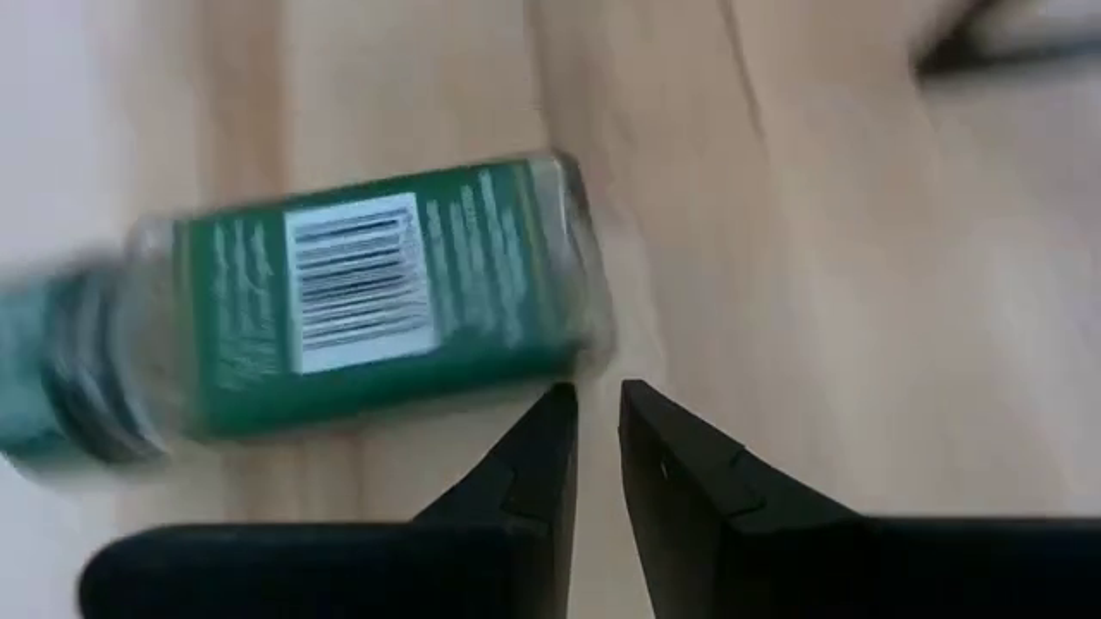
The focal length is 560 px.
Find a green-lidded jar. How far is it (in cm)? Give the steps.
Location: (288, 312)
Endpoints: (270, 201), (314, 422)
Apparent span = sqrt((314 - 270)^2 + (422 - 201)^2) = 225 px
Physical span: about 4.0 cm
Depth = focal length * physical span / apparent span = 560 * 4.0 / 225 = 10.0 cm
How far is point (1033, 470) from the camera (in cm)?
13.1
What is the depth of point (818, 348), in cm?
13.8
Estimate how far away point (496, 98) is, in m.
0.154
